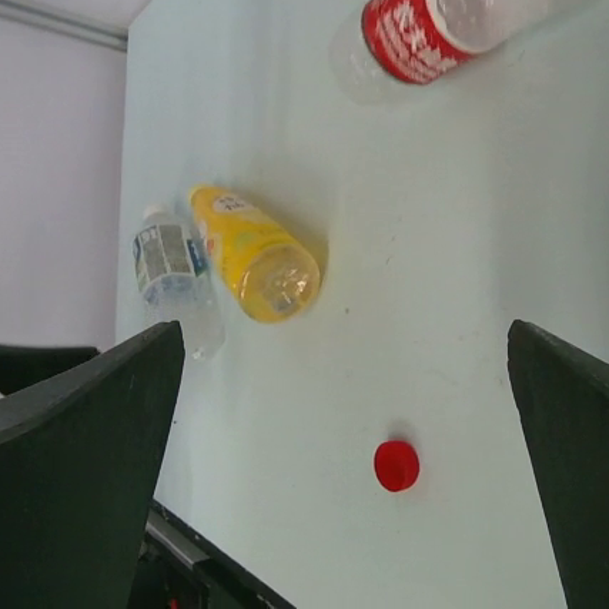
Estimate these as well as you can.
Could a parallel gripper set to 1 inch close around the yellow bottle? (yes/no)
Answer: No
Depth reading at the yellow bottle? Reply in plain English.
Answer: Estimated at 16.5 inches.
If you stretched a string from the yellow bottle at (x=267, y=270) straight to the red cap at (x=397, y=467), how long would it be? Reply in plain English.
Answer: Close to 6.6 inches.
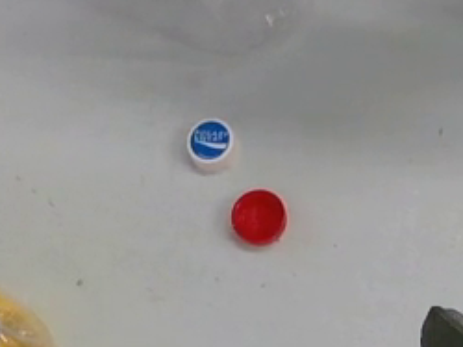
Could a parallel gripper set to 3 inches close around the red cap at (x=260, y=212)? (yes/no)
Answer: Yes
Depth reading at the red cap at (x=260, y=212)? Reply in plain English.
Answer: Estimated at 16.7 inches.
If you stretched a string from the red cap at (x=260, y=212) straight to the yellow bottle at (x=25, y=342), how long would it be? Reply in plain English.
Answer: Close to 6.1 inches.
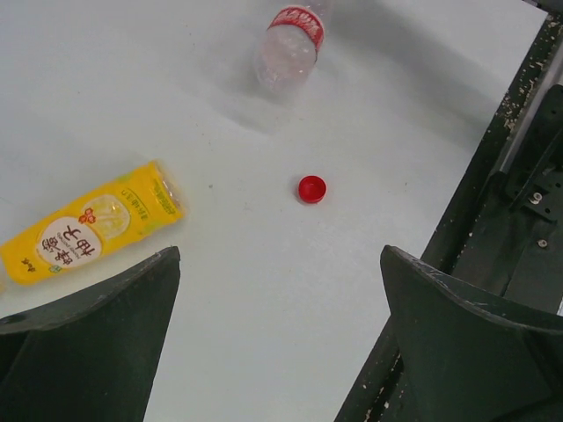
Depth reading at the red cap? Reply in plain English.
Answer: Estimated at 15.9 inches.
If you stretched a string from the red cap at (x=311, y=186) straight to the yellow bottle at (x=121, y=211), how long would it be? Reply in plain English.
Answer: Close to 8.1 inches.
